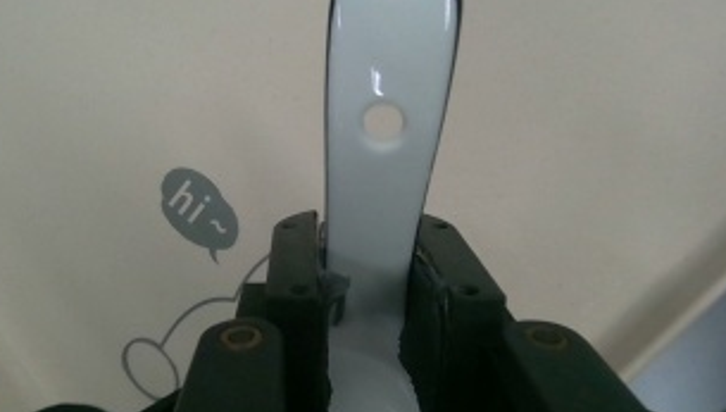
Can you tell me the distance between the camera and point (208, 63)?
6.69 inches

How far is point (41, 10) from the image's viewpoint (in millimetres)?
182

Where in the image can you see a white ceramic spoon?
(389, 120)

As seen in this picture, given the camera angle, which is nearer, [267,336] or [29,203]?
[267,336]

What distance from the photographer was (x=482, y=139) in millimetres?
155

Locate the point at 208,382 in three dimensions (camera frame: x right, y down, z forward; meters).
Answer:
(-0.019, 0.021, 0.060)

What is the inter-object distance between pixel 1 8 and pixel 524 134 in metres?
0.19

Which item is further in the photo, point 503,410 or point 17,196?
point 17,196

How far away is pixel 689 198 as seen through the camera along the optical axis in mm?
147

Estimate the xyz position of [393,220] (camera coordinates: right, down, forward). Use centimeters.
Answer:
(0.5, 0.2, 8.8)

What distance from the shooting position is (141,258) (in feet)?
0.52

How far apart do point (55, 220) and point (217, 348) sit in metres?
0.13

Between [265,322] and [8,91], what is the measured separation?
0.16m

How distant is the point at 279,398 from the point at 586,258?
11.2 cm

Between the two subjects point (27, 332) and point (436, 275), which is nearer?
point (436, 275)

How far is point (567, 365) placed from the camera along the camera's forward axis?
0.07 metres

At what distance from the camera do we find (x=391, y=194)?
8.6cm

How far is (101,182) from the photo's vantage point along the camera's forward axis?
165 millimetres
